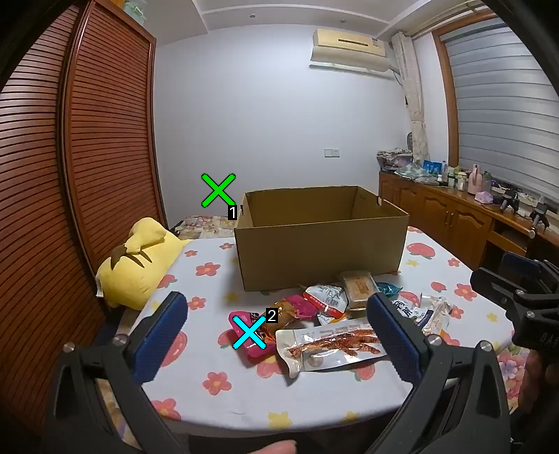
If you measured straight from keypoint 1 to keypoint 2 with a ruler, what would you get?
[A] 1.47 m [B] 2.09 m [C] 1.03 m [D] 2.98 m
[B]
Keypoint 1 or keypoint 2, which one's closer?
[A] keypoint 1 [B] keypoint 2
[B]
